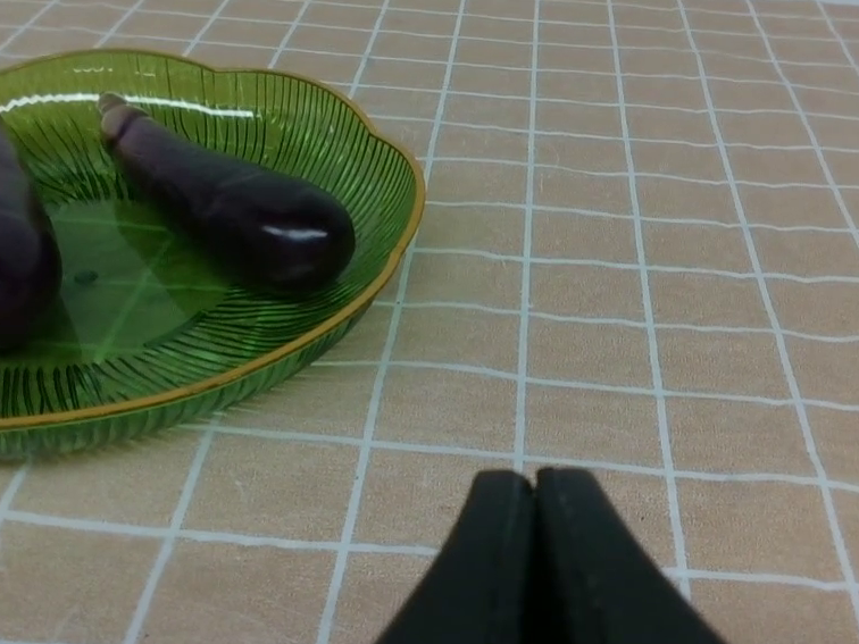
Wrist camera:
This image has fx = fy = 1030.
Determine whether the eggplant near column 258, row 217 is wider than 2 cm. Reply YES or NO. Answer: YES
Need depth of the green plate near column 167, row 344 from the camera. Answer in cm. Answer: 36.7 cm
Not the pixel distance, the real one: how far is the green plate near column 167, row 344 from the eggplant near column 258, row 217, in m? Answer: 0.056 m
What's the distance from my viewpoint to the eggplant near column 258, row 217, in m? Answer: 0.366 m
